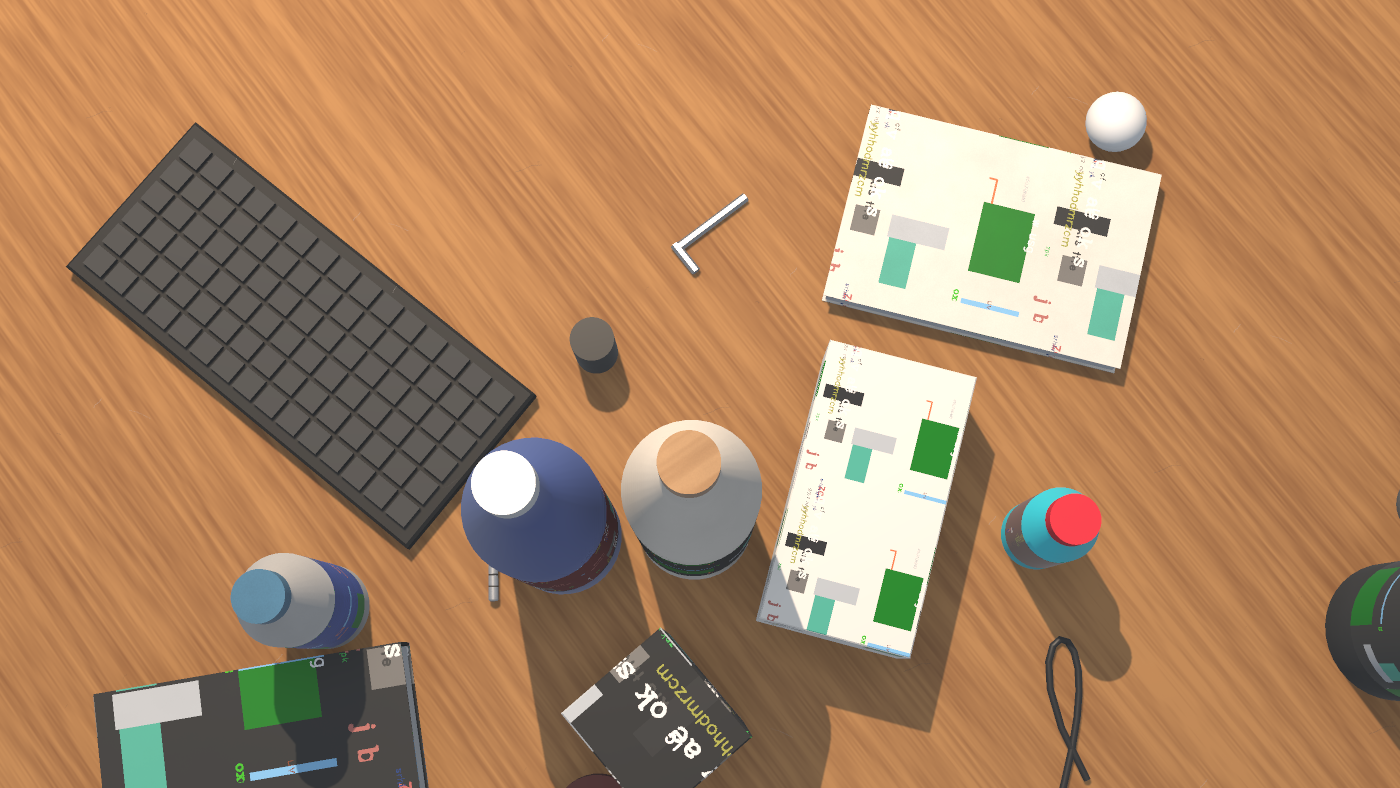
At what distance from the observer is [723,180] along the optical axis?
1.046m

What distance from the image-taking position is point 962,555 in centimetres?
100.1

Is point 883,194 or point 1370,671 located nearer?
point 1370,671

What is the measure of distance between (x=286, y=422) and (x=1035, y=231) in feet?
1.674

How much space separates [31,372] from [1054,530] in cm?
67.4

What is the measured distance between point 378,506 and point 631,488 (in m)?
0.253

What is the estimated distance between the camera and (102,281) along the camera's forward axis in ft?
3.350

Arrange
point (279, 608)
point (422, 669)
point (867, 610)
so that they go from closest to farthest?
1. point (279, 608)
2. point (867, 610)
3. point (422, 669)

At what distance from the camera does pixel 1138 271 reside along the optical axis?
1.016m

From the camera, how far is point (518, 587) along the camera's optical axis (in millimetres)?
999

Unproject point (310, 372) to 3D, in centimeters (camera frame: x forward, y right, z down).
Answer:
(100.7, -25.6, -1.4)

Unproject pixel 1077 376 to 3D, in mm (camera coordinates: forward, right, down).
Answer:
(1021, 252, -12)

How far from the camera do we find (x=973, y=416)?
3.335 feet

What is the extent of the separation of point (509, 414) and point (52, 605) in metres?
0.322

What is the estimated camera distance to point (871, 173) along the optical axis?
1.029 metres

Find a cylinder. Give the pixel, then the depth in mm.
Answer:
(594, 345), 981 mm

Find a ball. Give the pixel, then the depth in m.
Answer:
(1116, 121), 1.011 m

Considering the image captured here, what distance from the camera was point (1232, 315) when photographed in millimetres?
1027

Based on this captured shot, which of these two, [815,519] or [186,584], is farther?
[186,584]
